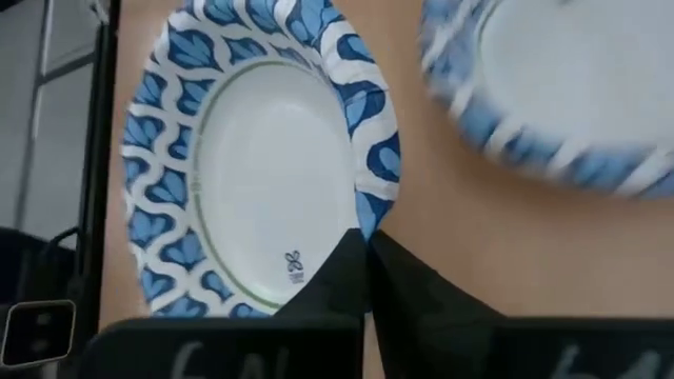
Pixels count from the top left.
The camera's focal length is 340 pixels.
bowl pixel = (263, 167)
